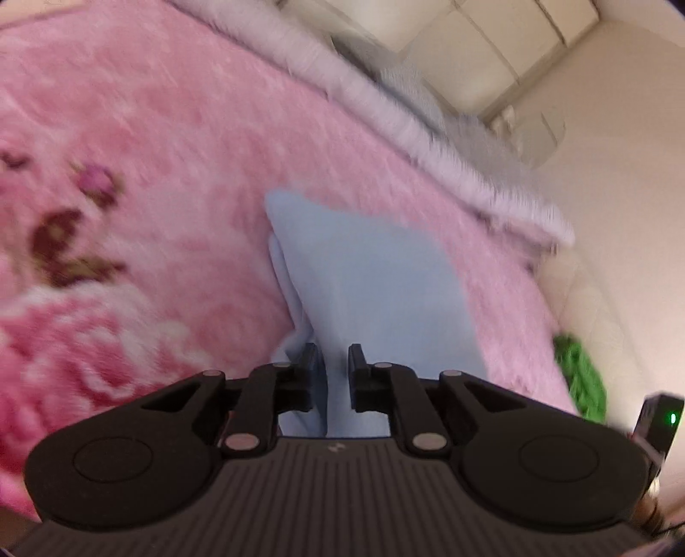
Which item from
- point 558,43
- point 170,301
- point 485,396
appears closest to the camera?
point 485,396

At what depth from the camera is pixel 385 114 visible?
760mm

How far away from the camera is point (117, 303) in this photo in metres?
0.14

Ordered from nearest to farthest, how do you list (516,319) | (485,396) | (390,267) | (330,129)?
(485,396)
(390,267)
(330,129)
(516,319)

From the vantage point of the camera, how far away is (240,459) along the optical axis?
5.5 centimetres

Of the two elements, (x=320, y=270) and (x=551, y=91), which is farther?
(x=551, y=91)

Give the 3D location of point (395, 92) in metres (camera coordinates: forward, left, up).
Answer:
(0.776, -0.164, 0.508)

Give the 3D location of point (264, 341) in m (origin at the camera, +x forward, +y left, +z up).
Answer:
(0.200, 0.046, -0.043)

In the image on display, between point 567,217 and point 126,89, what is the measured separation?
194.6 cm

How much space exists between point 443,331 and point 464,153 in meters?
1.12

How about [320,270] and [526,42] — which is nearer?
[320,270]

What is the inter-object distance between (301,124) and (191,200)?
356mm

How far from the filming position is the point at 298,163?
41.4 cm

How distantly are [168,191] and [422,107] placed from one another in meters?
0.87

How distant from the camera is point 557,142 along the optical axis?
1.61 m

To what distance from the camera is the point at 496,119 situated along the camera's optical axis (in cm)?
199.8

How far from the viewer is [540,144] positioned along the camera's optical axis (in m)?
1.71

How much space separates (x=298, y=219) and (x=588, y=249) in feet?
5.60

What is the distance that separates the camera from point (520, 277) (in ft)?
3.48

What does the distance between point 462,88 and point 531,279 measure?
1674mm

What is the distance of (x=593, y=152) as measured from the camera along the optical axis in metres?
1.37

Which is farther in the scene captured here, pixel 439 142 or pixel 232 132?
pixel 439 142

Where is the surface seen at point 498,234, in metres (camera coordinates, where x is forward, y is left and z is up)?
(1.111, -0.624, 0.155)
